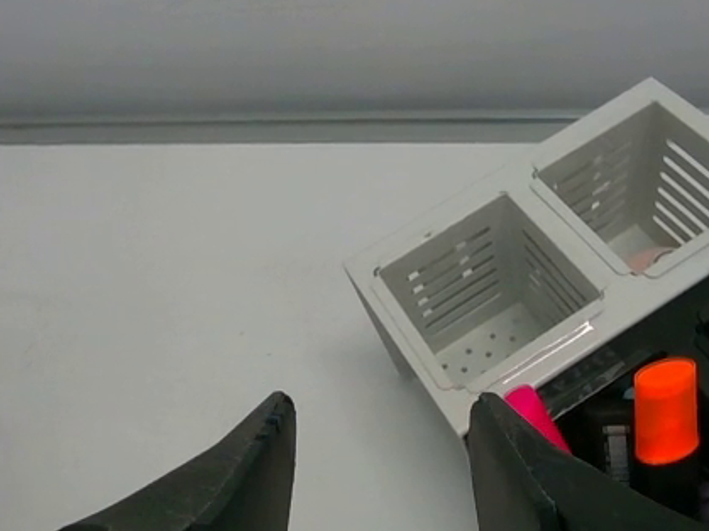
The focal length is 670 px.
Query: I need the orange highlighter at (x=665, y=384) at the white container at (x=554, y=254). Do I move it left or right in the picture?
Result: Left
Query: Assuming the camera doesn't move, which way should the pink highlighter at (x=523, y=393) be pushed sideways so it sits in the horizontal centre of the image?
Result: Left
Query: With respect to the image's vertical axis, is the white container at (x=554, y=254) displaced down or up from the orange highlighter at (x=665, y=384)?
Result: Up
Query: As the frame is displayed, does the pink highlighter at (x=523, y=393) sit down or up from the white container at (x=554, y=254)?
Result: Down
